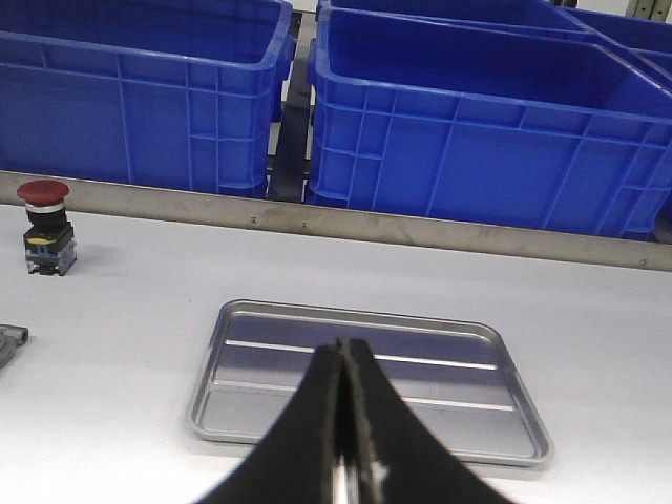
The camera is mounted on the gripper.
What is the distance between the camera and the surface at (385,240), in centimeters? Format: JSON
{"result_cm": 59.7}

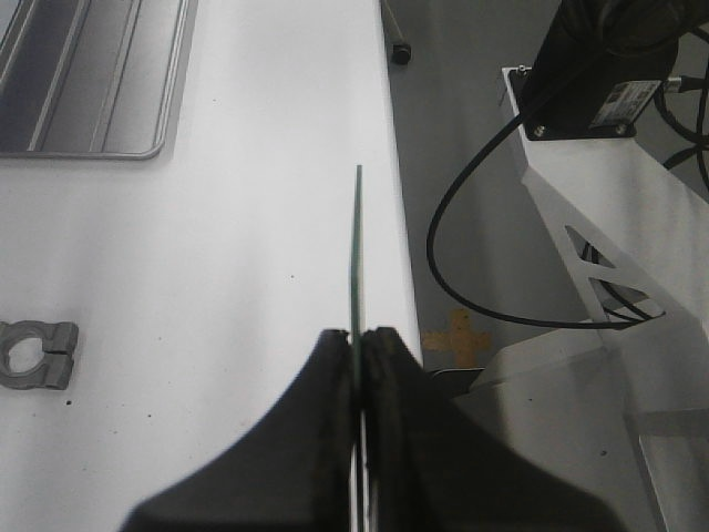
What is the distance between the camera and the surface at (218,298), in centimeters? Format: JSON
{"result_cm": 36.4}

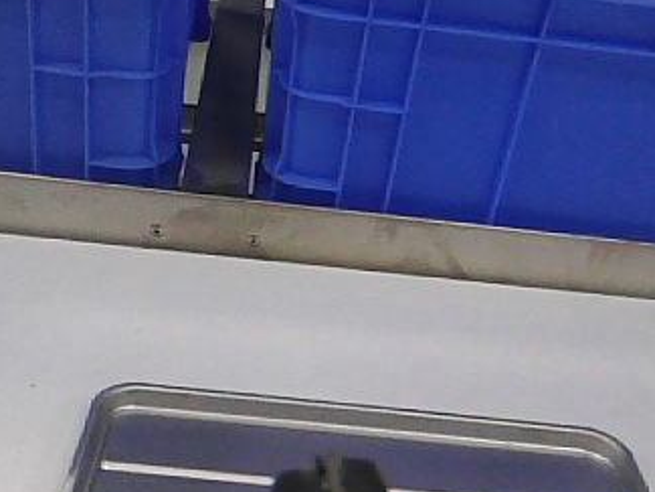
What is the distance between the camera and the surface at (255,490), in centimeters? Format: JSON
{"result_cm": 39.8}

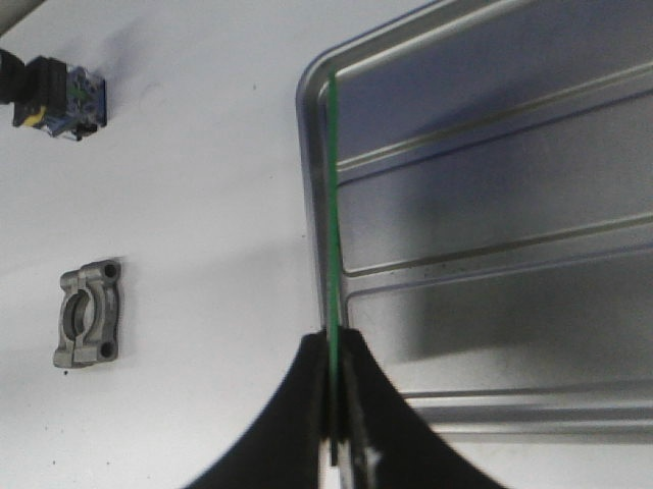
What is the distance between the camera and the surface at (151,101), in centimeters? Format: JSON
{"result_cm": 28.5}

